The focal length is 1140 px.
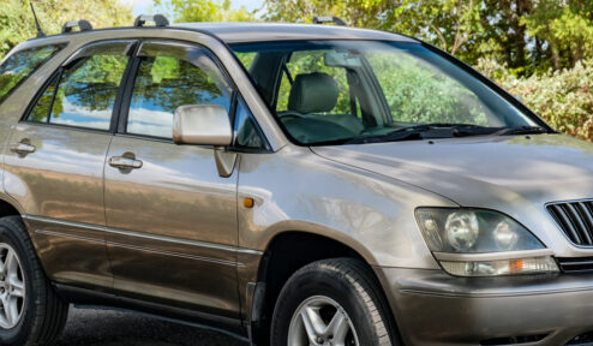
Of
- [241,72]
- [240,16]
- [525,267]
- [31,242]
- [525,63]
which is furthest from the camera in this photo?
[240,16]

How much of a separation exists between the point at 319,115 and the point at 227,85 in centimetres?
47

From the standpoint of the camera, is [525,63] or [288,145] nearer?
[288,145]

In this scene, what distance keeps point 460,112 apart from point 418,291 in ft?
5.69

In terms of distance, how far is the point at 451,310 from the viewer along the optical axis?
4331mm

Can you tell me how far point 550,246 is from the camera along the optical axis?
441cm

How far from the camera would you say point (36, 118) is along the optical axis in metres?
6.74

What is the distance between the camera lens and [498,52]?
34324mm

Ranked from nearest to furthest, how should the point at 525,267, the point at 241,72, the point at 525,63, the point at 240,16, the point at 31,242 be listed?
1. the point at 525,267
2. the point at 241,72
3. the point at 31,242
4. the point at 525,63
5. the point at 240,16

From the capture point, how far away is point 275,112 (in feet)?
17.7

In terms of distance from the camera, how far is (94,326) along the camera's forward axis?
758 centimetres

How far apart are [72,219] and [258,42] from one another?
55.4 inches

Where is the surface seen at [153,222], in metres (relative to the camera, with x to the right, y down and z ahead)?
(-0.70, 0.25, 5.62)

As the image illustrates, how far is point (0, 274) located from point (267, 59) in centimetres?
225

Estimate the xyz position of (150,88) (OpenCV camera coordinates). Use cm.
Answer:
(-76, -44, 601)

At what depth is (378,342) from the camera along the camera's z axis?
4.57 meters

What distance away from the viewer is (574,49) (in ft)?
99.4

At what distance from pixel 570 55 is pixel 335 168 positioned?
29.3 m

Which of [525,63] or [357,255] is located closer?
[357,255]

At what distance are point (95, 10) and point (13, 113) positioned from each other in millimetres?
52488

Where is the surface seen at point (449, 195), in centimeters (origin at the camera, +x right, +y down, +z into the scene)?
(61, 9, 448)

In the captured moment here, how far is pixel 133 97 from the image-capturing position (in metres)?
6.06

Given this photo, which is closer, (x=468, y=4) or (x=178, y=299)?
(x=178, y=299)
